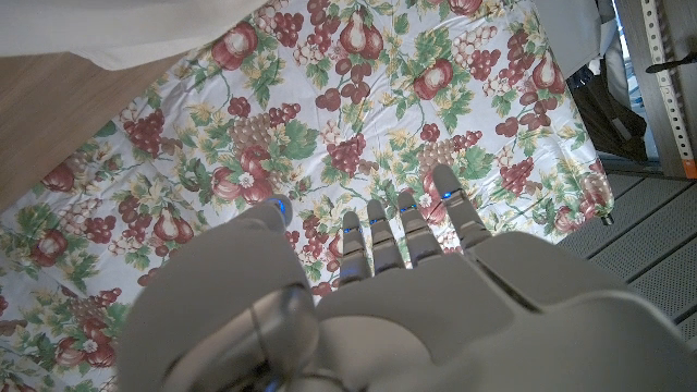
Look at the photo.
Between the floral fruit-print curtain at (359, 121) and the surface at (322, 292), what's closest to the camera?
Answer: The floral fruit-print curtain at (359, 121).
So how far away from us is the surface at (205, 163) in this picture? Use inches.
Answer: 20.0in.
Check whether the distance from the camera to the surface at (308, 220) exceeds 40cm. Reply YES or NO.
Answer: YES.
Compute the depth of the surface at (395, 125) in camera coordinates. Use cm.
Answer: 54.4cm.
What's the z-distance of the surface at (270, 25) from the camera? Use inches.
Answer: 19.0in.
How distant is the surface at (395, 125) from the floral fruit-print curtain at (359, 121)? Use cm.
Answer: 8.2cm.
